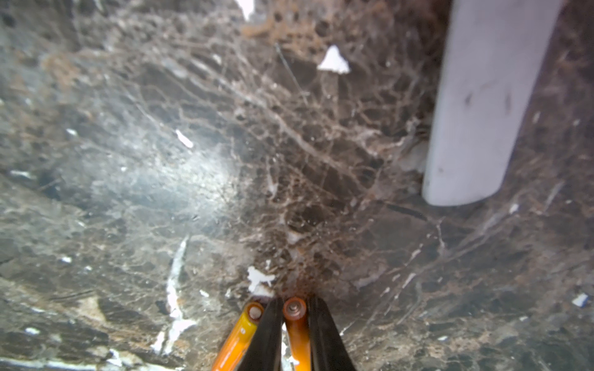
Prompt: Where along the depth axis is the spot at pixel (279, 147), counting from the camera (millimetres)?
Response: 68 millimeters.

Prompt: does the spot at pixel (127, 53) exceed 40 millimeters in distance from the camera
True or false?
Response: True.

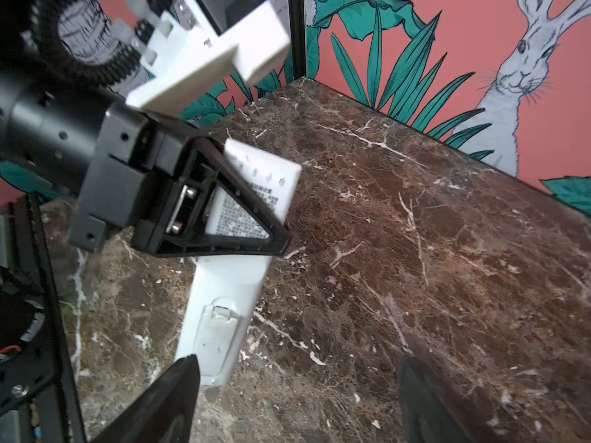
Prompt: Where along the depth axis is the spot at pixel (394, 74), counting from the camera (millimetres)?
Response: 573 millimeters.

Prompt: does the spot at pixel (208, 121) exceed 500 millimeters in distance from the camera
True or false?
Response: True.

